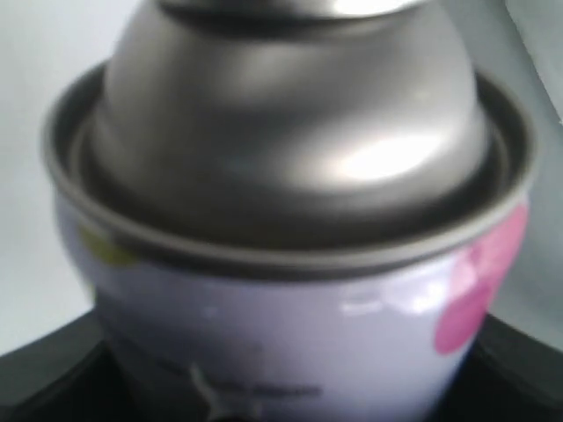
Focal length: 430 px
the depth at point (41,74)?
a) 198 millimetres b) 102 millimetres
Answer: a
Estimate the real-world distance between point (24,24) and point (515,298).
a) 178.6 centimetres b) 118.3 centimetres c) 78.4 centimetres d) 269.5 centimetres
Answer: c
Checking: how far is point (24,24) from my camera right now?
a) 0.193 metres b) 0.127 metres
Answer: a
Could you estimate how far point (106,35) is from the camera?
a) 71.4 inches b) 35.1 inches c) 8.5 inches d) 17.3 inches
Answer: c
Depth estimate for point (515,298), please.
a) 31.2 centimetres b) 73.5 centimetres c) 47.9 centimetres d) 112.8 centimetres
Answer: b
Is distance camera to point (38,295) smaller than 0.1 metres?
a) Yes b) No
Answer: b
